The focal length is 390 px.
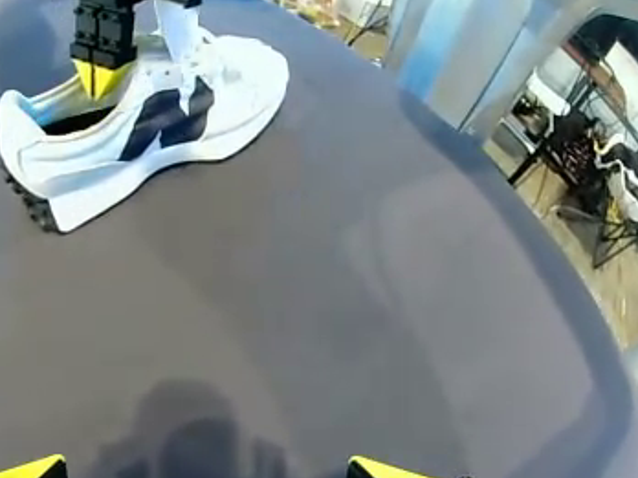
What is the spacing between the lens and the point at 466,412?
292mm

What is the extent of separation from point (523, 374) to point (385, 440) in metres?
0.170

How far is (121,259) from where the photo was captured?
0.902 ft

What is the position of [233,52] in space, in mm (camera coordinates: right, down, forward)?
(-68, -181, 334)

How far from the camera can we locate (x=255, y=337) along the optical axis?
273mm

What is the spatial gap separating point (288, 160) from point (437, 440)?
0.923 ft

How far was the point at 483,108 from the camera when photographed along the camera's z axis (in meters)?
0.790

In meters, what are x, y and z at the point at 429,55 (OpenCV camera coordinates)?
(0.250, -0.382, 0.724)

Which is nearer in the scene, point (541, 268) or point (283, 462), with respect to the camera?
point (283, 462)

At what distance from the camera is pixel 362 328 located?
0.302 metres

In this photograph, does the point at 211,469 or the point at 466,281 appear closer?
the point at 211,469

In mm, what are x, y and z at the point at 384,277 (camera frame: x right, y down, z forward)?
(57, 31, 332)

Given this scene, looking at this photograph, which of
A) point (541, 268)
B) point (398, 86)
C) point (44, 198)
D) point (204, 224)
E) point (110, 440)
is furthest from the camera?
point (398, 86)

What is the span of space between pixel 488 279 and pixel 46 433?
41.3 cm

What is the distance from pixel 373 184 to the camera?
0.386 metres

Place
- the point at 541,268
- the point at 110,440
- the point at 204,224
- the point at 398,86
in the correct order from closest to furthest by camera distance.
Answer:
the point at 110,440 < the point at 204,224 < the point at 541,268 < the point at 398,86

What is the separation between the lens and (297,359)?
10.79 inches

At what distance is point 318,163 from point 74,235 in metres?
0.234

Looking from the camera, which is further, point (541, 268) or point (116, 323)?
point (541, 268)

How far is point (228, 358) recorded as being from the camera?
26.0 cm

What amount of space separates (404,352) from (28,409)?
0.294m

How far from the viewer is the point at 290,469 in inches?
9.13

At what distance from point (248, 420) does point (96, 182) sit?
21.8cm
